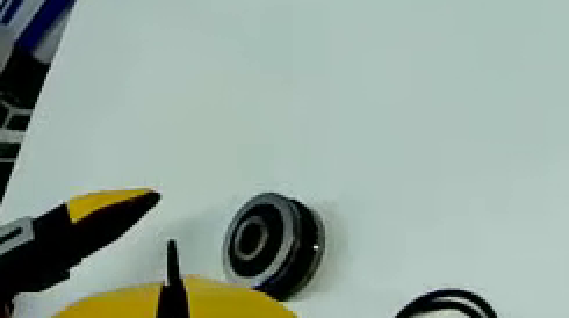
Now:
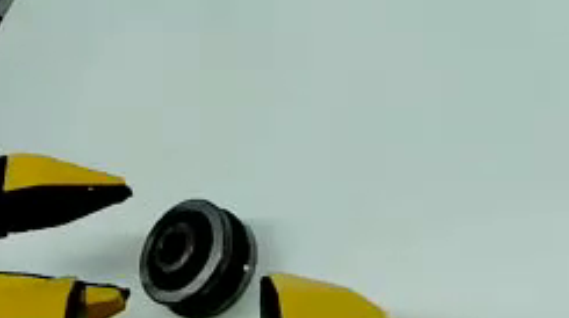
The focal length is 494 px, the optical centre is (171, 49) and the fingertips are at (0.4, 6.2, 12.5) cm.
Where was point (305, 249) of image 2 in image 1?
[365, 221]
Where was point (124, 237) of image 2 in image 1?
[202, 242]
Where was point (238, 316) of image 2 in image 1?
[314, 293]
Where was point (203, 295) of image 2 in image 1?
[280, 277]
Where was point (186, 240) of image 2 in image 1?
[261, 230]
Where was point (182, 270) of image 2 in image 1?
[259, 257]
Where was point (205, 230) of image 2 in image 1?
[276, 220]
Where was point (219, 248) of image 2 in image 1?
[290, 233]
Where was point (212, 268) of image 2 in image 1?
[286, 251]
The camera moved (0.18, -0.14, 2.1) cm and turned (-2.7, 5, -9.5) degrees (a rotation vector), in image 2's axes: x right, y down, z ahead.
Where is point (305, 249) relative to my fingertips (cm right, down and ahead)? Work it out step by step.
Match in image 1: (365, 221)
Lens distortion: too large to triangulate
Depth ≈ 14.7 cm
Right of the camera ≈ 4.3 cm
Down from the camera ≈ 6.5 cm
From the fingertips = (right, down, depth) − fingertips = (4.3, 6.5, 14.7) − (0.4, 6.2, 12.5) = (3.9, 0.3, 2.2) cm
Would closing now pinch that exact spot? no
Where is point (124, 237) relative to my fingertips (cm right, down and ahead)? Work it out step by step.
Match in image 1: (202, 242)
Lens distortion: too large to triangulate
Depth ≈ 21.8 cm
Right of the camera ≈ -2.2 cm
Down from the camera ≈ 8.8 cm
From the fingertips = (right, down, depth) − fingertips = (-2.2, 8.8, 21.8) − (0.4, 6.2, 12.5) = (-2.6, 2.6, 9.3) cm
Would closing now pinch that exact spot? no
